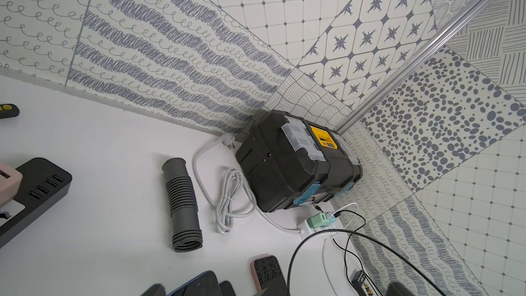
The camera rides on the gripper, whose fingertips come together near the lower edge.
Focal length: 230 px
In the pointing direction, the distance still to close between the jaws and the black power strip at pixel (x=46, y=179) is 18 centimetres.
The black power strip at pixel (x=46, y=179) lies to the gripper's left.
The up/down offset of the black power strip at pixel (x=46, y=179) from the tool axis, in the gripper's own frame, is 5 centimetres down.
